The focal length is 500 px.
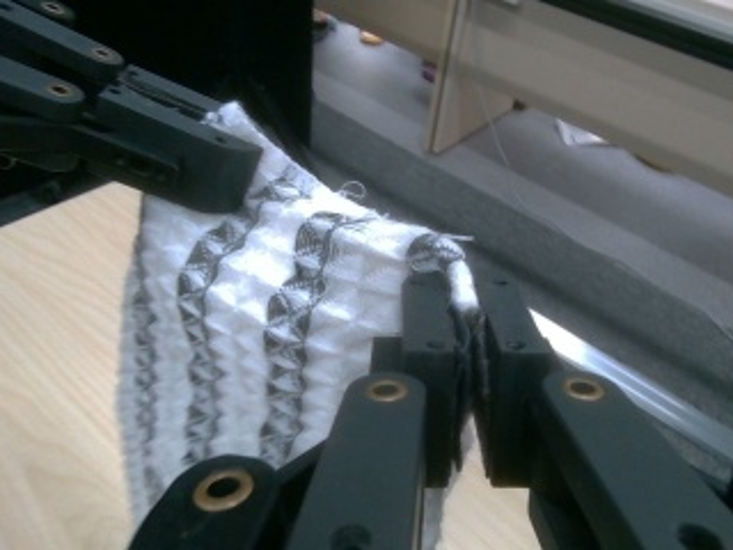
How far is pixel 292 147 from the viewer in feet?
5.12

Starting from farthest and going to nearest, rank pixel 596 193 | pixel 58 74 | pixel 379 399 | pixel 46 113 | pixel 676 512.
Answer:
pixel 596 193, pixel 58 74, pixel 46 113, pixel 379 399, pixel 676 512

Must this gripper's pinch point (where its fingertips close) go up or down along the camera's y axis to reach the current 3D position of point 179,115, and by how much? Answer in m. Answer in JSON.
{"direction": "up", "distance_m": 0.049}

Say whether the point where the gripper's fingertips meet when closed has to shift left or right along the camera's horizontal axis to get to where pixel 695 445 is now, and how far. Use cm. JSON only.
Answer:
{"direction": "right", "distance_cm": 76.1}

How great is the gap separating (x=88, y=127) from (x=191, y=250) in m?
0.04

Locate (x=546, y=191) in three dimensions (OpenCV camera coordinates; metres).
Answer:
(0.658, -0.306, 1.770)

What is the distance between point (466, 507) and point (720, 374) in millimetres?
1248

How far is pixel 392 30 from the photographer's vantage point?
175.2 centimetres

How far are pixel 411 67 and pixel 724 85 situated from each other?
147.0 centimetres

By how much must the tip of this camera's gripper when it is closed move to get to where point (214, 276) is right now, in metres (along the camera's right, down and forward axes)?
(-0.055, -0.006, 0.013)

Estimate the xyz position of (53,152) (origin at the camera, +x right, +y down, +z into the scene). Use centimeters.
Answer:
(-7.9, -3.1, 13.2)

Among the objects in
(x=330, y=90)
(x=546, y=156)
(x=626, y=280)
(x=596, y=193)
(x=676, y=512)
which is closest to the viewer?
(x=676, y=512)

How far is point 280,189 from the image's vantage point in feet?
0.43

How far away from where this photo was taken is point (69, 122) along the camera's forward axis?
0.425 ft

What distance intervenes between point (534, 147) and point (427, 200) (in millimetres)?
614

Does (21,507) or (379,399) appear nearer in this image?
(379,399)

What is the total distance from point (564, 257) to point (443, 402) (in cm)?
158.9

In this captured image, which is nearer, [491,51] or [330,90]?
[491,51]

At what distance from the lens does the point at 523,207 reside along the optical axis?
5.562 feet

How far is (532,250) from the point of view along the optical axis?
5.077ft

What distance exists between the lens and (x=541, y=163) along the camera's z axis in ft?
6.21

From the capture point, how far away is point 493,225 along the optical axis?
1619mm

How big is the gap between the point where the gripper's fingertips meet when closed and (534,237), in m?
1.58

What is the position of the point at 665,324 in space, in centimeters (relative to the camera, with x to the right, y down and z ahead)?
(87.0, 14.3, 137.7)

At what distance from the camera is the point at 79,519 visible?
37.0 cm

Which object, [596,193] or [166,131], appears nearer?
[166,131]

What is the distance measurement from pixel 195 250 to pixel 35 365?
416 mm
